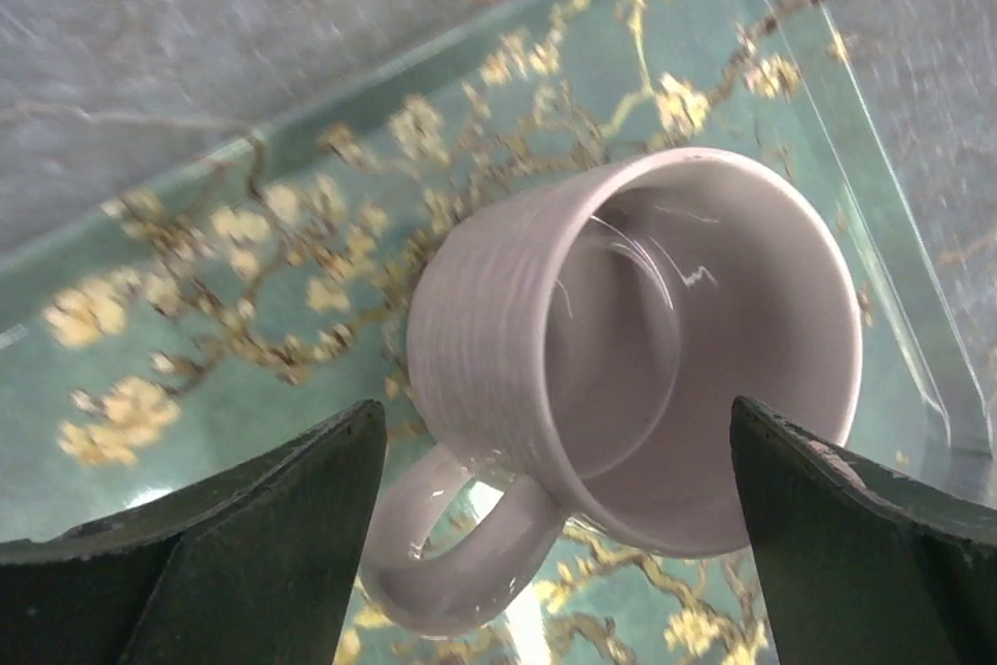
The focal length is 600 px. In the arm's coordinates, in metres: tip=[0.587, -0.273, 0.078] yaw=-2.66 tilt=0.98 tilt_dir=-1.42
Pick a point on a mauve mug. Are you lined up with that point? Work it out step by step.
Mauve mug: at (632, 297)
Going straight down, the gripper lands at: (484, 394)
Gap right in the picture ≈ 0.044 m
Gap up in the picture ≈ 0.031 m
Picture right, in the arm's axes = (cos(yaw), sin(yaw)) = (cos(-2.66), sin(-2.66)) = (-0.886, -0.463)
Picture up, in the arm's axes = (-sin(yaw), cos(yaw)) = (0.463, -0.886)
Move = gap right × picture right + gap up × picture up = 0.044 × (-0.886, -0.463) + 0.031 × (0.463, -0.886) = (-0.025, -0.048) m
Target = tip + move = (0.587, -0.273) + (-0.025, -0.048) = (0.562, -0.321) m
Length of the move = √((-0.025)² + (-0.048)²) = 0.054 m
Lined up (within 0.02 m)? 0.054 ≥ 0.02, so no
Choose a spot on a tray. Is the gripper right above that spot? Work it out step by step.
Tray: at (187, 324)
Going straight down, the gripper lands at: (484, 394)
Gap right in the picture ≈ -0.085 m
Gap up in the picture ≈ 0.022 m
Picture right, in the arm's axes = (cos(yaw), sin(yaw)) = (cos(-2.66), sin(-2.66)) = (-0.886, -0.463)
Picture up, in the arm's axes = (-sin(yaw), cos(yaw)) = (0.463, -0.886)
Move = gap right × picture right + gap up × picture up = -0.085 × (-0.886, -0.463) + 0.022 × (0.463, -0.886) = (0.085, 0.020) m
Target = tip + move = (0.587, -0.273) + (0.085, 0.020) = (0.672, -0.253) m
Length of the move = √(0.085² + 0.020²) = 0.087 m
Lined up (within 0.02 m)? 0.087 ≥ 0.02, so no
